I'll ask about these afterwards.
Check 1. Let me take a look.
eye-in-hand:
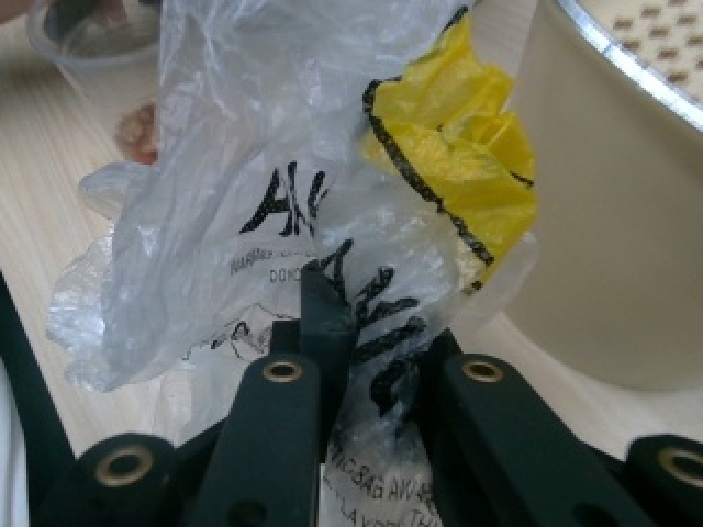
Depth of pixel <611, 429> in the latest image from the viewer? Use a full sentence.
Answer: The z-distance from the camera to pixel <611, 429> in the latest image is 8.1 inches.
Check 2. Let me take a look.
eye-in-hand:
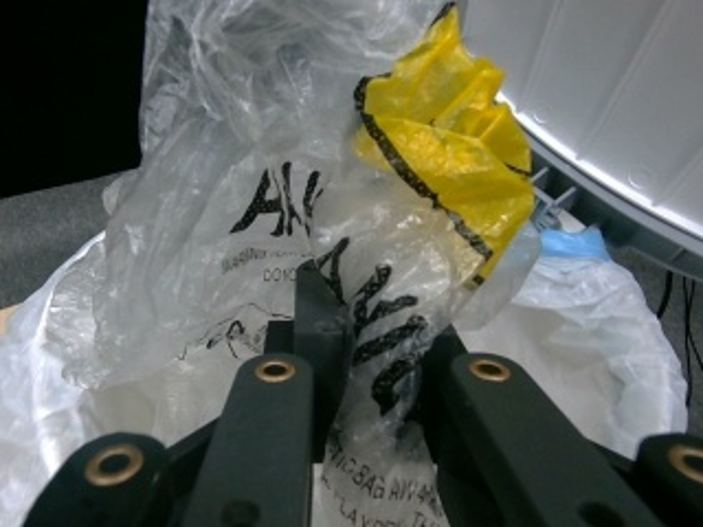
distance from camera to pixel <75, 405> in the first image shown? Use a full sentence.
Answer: The z-distance from the camera to pixel <75, 405> in the first image shown is 7.9 inches.
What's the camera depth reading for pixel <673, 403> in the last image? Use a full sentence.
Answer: The camera sees pixel <673, 403> in the last image at a depth of 6.6 inches.
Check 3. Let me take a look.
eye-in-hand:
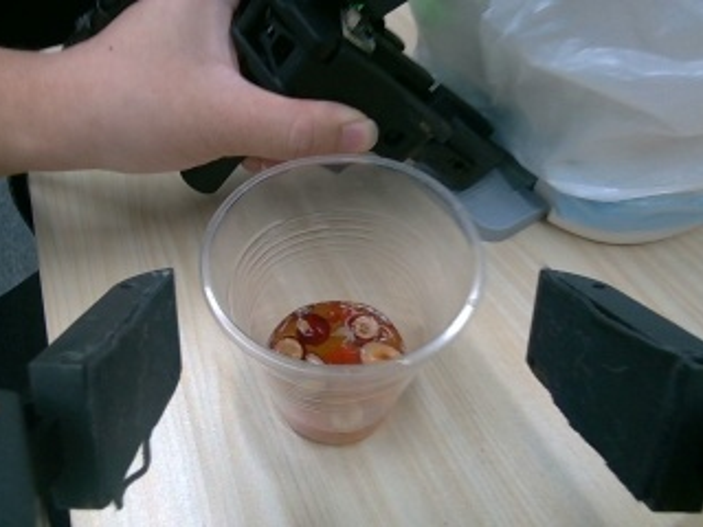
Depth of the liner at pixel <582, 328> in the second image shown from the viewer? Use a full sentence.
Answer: Looking through the camera, the liner at pixel <582, 328> in the second image shown is about 7.6 inches away.
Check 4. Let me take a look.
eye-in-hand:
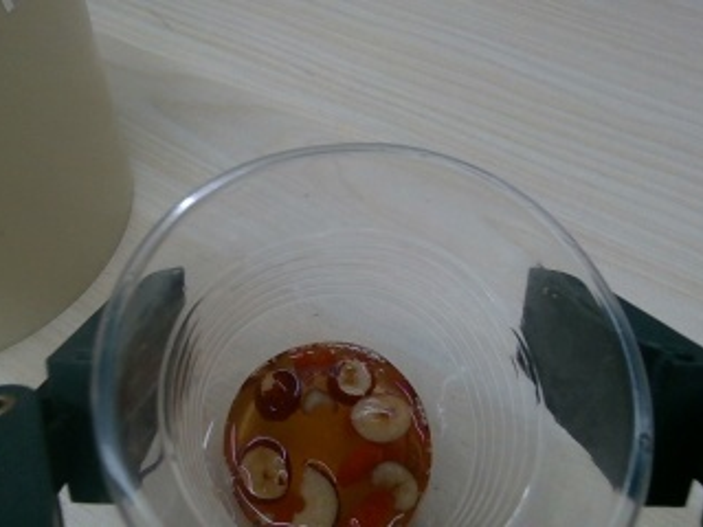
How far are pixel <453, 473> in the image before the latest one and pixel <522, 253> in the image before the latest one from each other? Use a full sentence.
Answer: The distance from pixel <453, 473> in the image before the latest one to pixel <522, 253> in the image before the latest one is 4.4 inches.
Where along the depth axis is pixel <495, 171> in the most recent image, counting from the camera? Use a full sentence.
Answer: By my estimate, pixel <495, 171> in the most recent image is 8.4 inches from the camera.
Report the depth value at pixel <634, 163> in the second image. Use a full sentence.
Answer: Pixel <634, 163> in the second image appears at a camera distance of 7.1 inches.
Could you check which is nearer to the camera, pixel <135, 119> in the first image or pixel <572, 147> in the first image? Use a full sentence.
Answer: Pixel <135, 119> in the first image and pixel <572, 147> in the first image differ in depth, and the closer of them is pixel <572, 147> in the first image.
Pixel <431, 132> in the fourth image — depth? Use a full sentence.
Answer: The estimated depth of pixel <431, 132> in the fourth image from the camera is 8.7 inches.
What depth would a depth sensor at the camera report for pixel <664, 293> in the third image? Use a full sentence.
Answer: Pixel <664, 293> in the third image appears at a camera distance of 9.1 inches.
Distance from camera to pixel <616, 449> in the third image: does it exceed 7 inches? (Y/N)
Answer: N
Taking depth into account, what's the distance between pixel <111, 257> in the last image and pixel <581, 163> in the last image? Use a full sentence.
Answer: The segment joining pixel <111, 257> in the last image and pixel <581, 163> in the last image has a length of 8.0 inches.
